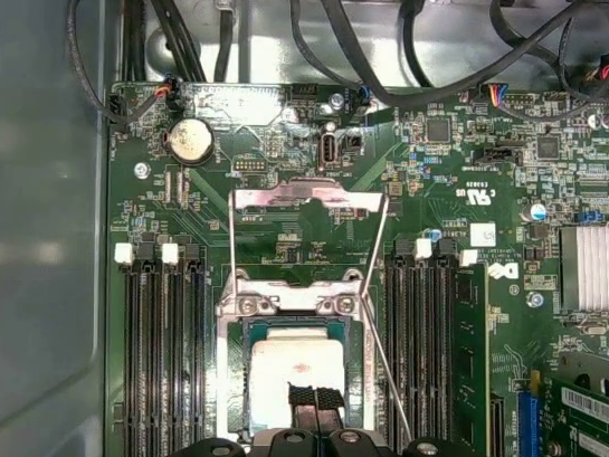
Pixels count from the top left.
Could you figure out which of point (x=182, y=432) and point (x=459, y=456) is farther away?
point (x=182, y=432)
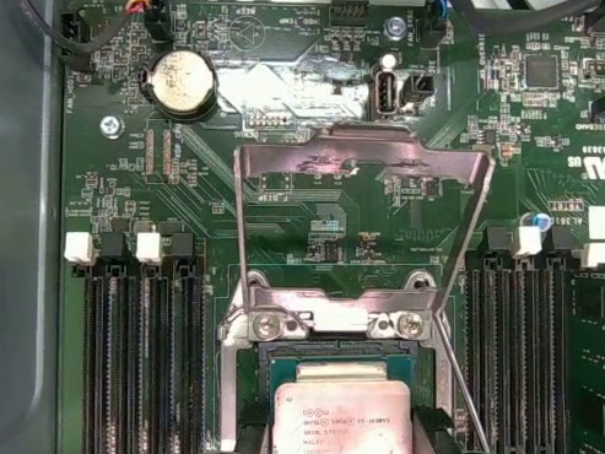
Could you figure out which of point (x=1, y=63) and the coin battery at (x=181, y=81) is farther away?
the coin battery at (x=181, y=81)
